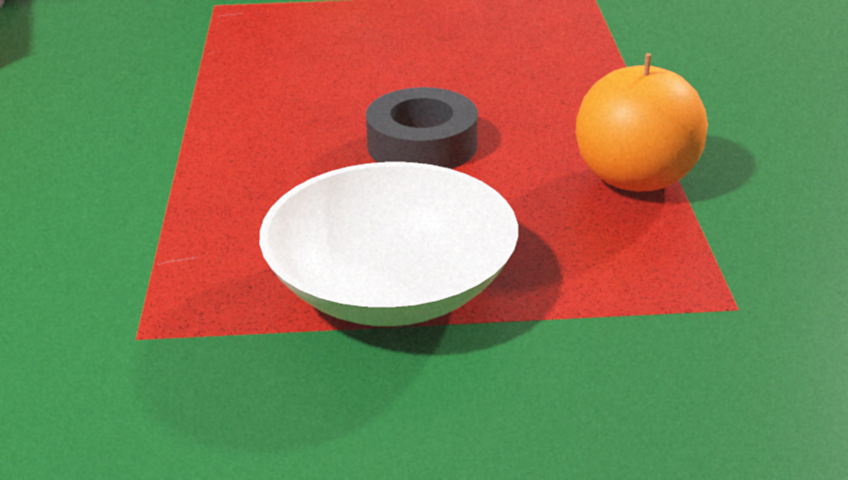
1. Determine the distance from the bowl at <389, 241> to point <251, 246>. [cm] Number only.
6.3
2. How far off is the bowl at <389, 241> from whoever took this picture? [cm] Number only.
51.1
3. depth of point <219, 305>
[cm] Number only.
48.1
4. How far does point <251, 246> lie from the point of view of this shot? [cm] Number only.
51.6
5. please estimate depth for point <349, 255>
[cm] Number only.
50.2
6. How far into the scene is point <491, 216>, counting from the camera? [cm] Number only.
49.2
